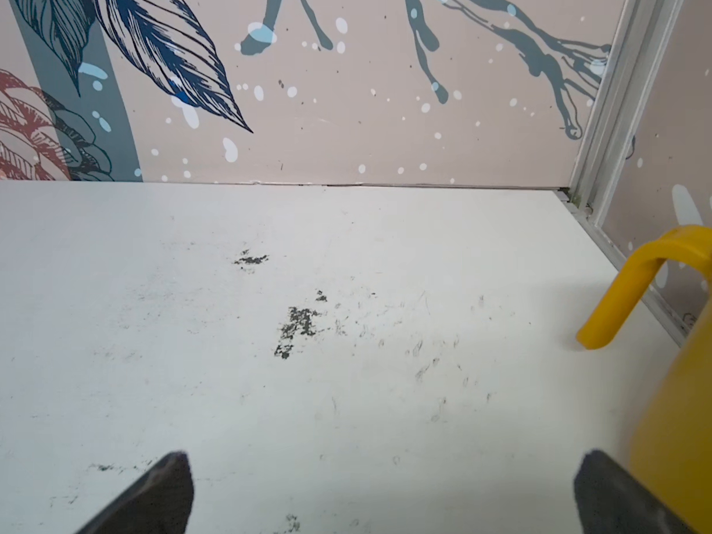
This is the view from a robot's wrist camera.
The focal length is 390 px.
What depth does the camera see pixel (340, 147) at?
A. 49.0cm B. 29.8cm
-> A
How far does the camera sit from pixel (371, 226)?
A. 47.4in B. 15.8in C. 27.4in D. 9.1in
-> B
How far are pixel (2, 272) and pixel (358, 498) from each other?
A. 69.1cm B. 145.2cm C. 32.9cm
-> C
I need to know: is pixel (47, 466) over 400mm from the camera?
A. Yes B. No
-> B
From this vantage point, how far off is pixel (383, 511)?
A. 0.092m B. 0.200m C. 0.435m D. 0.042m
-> B
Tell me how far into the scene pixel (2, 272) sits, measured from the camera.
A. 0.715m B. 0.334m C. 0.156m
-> B
